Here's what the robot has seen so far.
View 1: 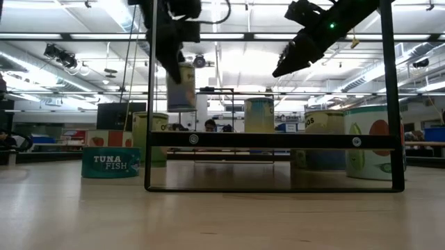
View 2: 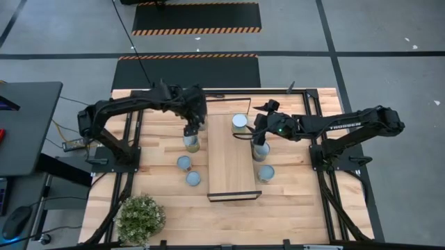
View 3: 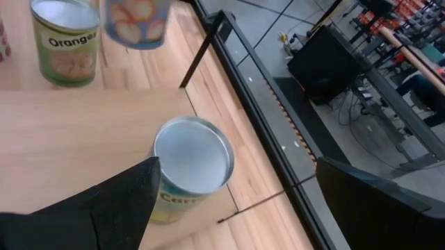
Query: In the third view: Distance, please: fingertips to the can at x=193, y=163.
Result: around 7.3cm
